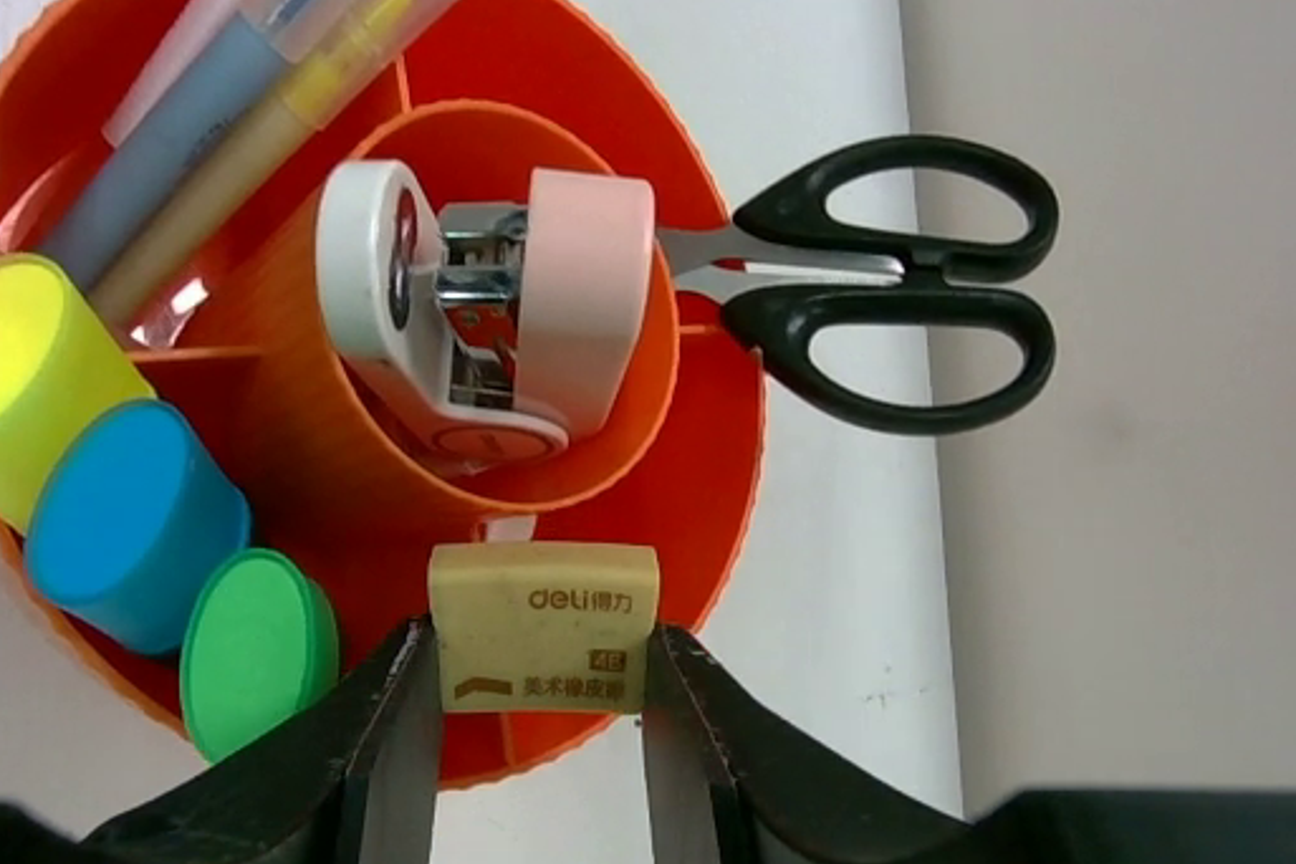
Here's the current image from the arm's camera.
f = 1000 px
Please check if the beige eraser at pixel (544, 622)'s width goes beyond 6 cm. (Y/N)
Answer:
N
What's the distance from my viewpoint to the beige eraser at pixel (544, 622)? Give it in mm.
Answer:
~134 mm
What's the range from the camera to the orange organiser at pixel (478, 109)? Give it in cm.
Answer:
~14.6 cm
